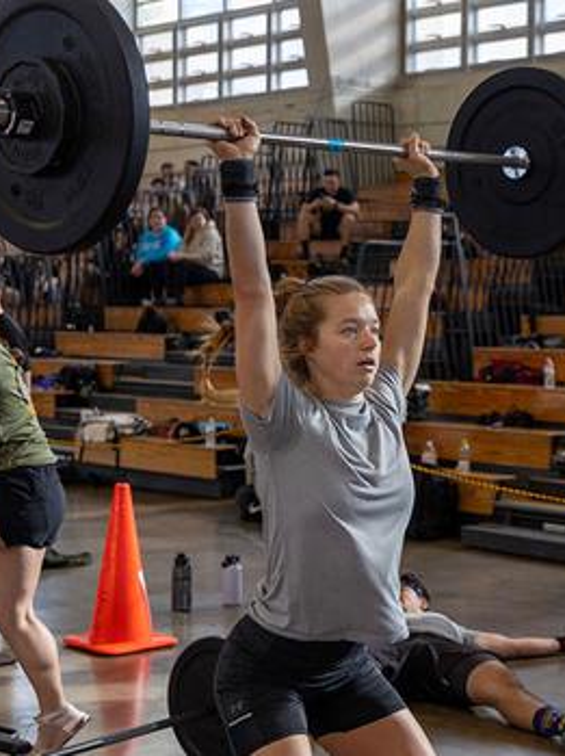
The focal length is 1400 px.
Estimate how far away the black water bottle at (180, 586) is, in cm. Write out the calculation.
Edge pixels: (181, 551), (181, 613)
Actual size ≈ 27.8 cm
Size in the image = 613 - 551 = 62 px
Distance from the camera = focal length * actual size / size in the image = 1400 * 27.8 / 62 = 627.7 cm
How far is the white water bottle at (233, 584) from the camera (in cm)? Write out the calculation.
Edge pixels: (232, 554), (231, 607)
Actual size ≈ 24.3 cm
Size in the image = sqrt((232 - 231)^2 + (607 - 554)^2) = 53 px
Distance from the camera = focal length * actual size / size in the image = 1400 * 24.3 / 53 = 641.9 cm
